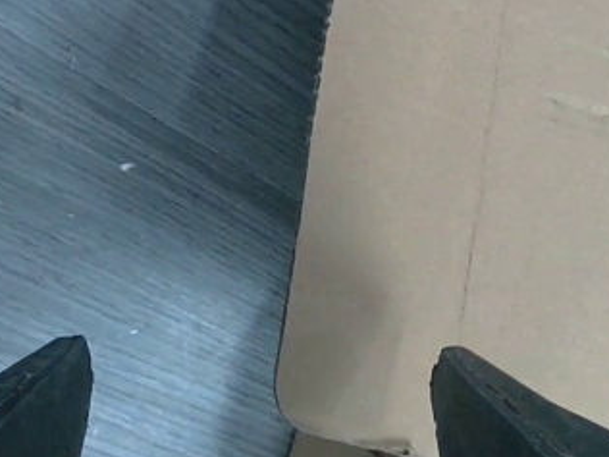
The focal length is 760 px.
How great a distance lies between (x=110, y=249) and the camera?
0.637 ft

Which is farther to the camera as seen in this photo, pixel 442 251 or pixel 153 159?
pixel 153 159

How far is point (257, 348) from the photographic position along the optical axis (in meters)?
0.220

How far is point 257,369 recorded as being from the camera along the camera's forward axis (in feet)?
0.729

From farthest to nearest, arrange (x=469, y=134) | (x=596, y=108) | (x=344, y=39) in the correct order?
(x=596, y=108), (x=469, y=134), (x=344, y=39)

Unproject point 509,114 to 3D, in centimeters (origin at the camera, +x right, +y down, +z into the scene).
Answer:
(4.8, -2.7, 18.3)

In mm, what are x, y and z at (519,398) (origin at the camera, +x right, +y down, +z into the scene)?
(31, 25, 111)

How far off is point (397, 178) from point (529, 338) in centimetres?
5.7

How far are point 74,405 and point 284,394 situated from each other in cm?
4.0

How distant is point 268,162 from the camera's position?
20.8 centimetres

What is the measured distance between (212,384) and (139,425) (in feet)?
0.078

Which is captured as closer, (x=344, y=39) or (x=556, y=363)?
(x=344, y=39)

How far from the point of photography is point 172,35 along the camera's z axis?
188 millimetres

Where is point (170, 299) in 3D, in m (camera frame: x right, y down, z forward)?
(-0.037, 0.020, 0.205)

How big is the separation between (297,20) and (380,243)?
7.4 centimetres

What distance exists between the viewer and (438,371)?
145mm

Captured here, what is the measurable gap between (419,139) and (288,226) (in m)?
0.060

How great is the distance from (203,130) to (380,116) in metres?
0.057

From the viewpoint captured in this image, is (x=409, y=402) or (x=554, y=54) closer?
(x=409, y=402)

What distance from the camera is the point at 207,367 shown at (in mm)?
215

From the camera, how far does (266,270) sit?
0.216 meters

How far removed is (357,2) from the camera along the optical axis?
155mm

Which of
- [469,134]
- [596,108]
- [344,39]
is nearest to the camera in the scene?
[344,39]
